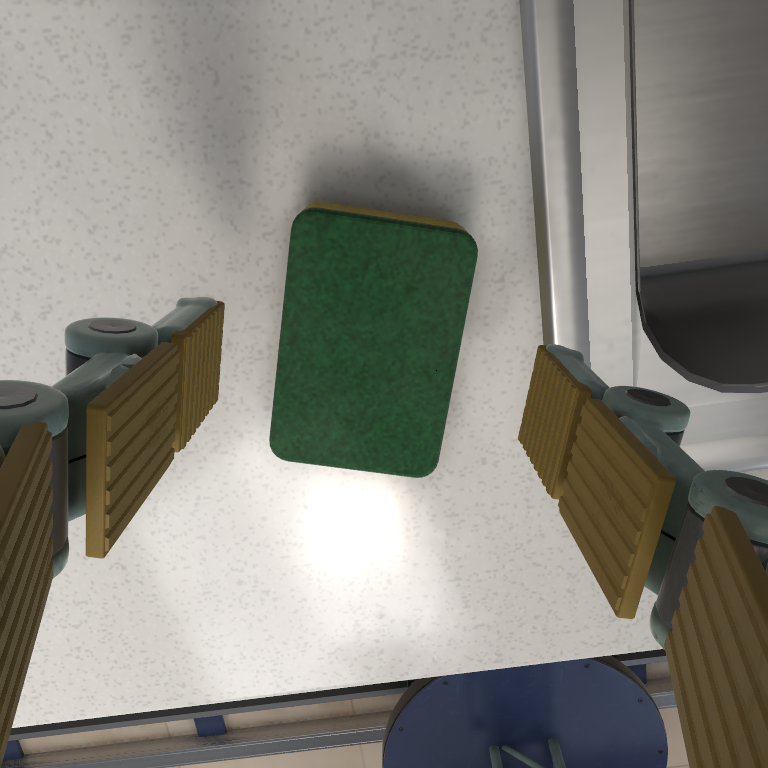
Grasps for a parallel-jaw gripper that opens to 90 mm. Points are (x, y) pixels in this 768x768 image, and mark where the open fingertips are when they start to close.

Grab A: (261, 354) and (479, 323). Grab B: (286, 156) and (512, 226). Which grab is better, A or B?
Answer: A

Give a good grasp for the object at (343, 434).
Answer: [[257, 319], [479, 350]]

